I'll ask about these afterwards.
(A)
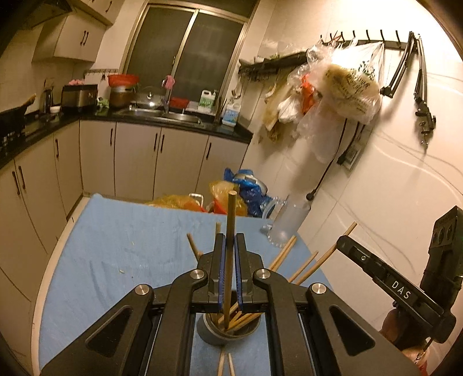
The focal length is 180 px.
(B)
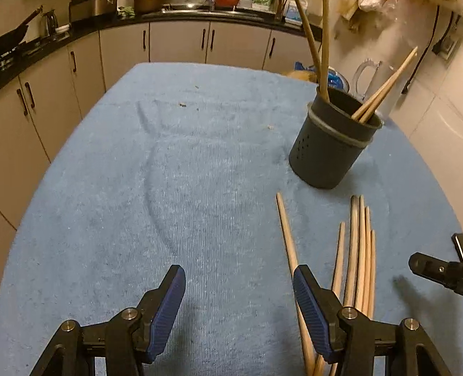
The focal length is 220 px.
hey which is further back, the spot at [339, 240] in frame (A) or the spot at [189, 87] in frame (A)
The spot at [189, 87] in frame (A) lies farther out.

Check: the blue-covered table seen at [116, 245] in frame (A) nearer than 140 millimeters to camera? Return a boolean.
False

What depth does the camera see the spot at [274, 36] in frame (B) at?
Close to 1170 millimeters.

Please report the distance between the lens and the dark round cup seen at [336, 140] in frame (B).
Looks like 207 millimeters.

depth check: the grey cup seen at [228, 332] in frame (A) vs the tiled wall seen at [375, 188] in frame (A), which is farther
the tiled wall

